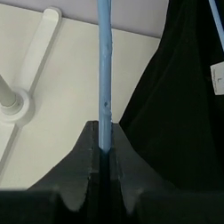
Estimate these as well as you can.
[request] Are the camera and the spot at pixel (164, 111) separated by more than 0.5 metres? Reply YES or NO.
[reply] NO
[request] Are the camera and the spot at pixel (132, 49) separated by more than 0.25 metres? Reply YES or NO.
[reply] YES
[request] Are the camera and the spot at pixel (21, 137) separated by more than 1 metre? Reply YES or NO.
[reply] NO
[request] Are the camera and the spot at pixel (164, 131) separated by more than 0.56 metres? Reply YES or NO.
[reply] NO
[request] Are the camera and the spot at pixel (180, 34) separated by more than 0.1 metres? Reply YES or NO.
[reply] YES
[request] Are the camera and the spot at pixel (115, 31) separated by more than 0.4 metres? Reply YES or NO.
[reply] YES
